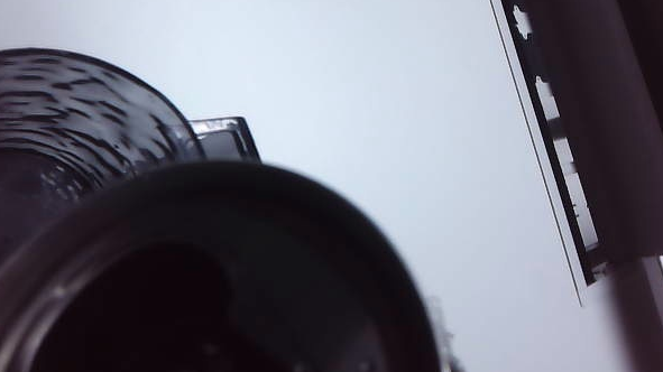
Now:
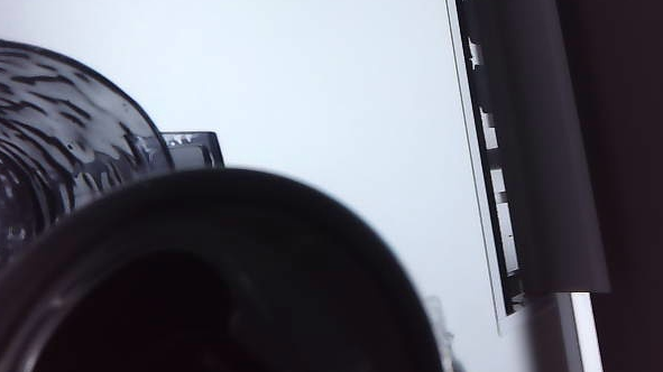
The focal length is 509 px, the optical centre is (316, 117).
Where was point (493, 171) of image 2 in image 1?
[556, 142]
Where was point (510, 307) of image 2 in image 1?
[591, 277]
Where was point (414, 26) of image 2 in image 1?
[450, 1]
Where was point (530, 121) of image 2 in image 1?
[590, 83]
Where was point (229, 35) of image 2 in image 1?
[261, 34]
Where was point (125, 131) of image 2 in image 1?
[157, 123]
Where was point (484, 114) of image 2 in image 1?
[540, 84]
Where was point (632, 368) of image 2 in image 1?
out of view
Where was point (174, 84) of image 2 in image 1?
[214, 86]
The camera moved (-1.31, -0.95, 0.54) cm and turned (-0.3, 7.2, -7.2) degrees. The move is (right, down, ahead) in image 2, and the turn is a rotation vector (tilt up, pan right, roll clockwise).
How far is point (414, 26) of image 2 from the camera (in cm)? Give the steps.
In image 1: (450, 1)
Lens distortion: small
Without the rotation = (450, 1) rotated by (0.3, -7.2, 7.2) degrees = (397, 15)
Parallax in x = 397 - 414 = -17 px
Pixels from centre = 397 - 316 = 81 px
Depth = (focal length * move right - pixels from centre * move ahead) / parallax = (509 * (-1.31) - 81 * 0.54) / (-17) = (-666.79 - 43.74) / (-17) = -710.53 / (-17) = 41.8 cm
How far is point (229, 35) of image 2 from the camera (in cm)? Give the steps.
In image 1: (261, 34)
Lens distortion: small
Without the rotation = (261, 34) rotated by (0.3, -7.2, 7.2) degrees = (207, 19)
Parallax in x = 207 - 229 = -22 px
Pixels from centre = 207 - 316 = -109 px
Depth = (focal length * move right - pixels from centre * move ahead) / parallax = (509 * (-1.31) - (-109) * 0.54) / (-22) = (-666.79 - (-58.86)) / (-22) = -607.93 / (-22) = 27.6 cm
